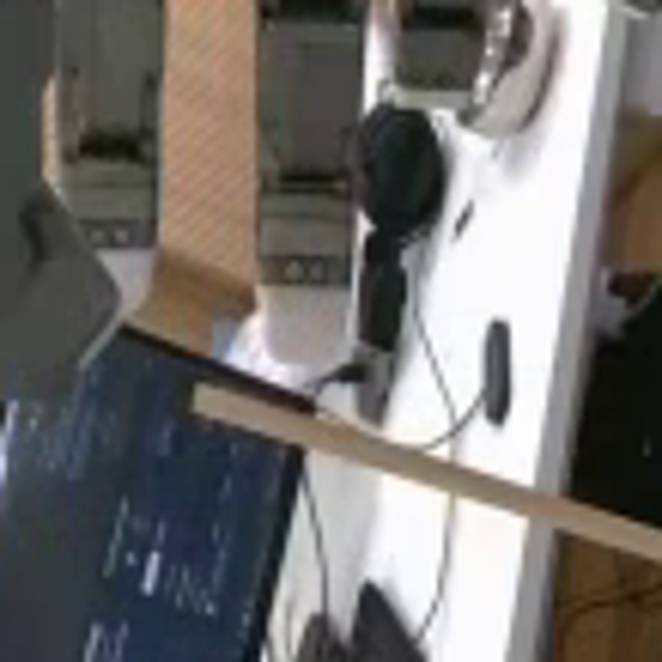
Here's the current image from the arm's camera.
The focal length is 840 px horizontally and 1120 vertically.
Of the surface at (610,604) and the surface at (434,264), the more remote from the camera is the surface at (610,604).
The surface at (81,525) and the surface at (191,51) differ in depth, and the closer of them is the surface at (81,525).
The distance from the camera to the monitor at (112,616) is 86.8 cm.
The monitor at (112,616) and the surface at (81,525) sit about 7.8 cm from each other.
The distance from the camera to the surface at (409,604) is 72.7 cm.
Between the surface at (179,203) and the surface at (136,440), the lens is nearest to the surface at (136,440).
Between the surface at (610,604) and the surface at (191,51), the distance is 171.4 cm.
